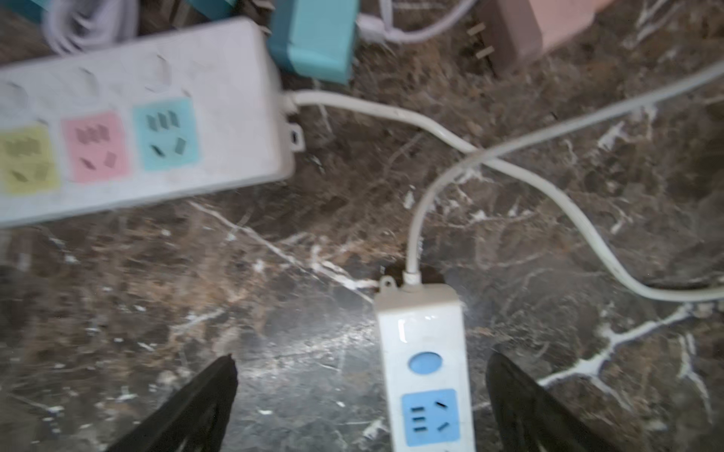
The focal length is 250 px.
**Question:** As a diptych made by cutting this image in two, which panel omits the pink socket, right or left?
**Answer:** right

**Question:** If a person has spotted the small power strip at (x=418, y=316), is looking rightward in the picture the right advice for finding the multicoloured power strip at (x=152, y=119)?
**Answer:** no

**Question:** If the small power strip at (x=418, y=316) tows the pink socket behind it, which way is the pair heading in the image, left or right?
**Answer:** right

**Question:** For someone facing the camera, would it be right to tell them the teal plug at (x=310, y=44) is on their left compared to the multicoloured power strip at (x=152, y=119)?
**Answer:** yes

